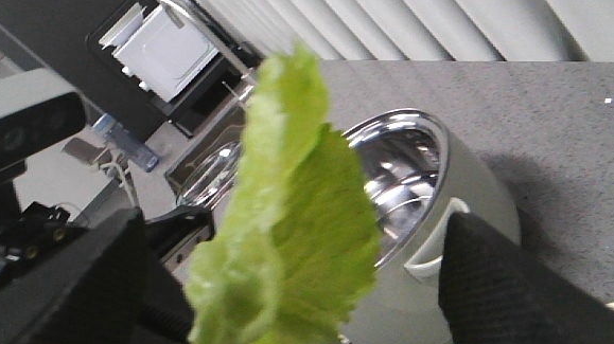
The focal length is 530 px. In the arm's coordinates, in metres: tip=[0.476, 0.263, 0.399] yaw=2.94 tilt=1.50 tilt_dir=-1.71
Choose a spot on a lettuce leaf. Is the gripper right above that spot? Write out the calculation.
Lettuce leaf: pixel (284, 271)
Going straight down, the gripper lands at: (297, 249)
Error right in the image ≈ 0.003 m
Error up in the image ≈ -0.014 m
Image right, in the arm's axes = (cos(yaw), sin(yaw)) = (cos(2.94), sin(2.94)) = (-0.980, 0.200)
Image up, in the arm's axes = (-sin(yaw), cos(yaw)) = (-0.200, -0.980)
Move = error right · image right + error up · image up = 0.003 · (-0.980, 0.200) + (-0.014) · (-0.200, -0.980) = (0.000, 0.014) m
New position = tip + move = (0.476, 0.263) + (0.000, 0.014) = (0.476, 0.277) m
Distance to move = √(0.000² + 0.014²) = 0.014 m
Lined up (within 0.02 m)? 0.014 < 0.02, so yes
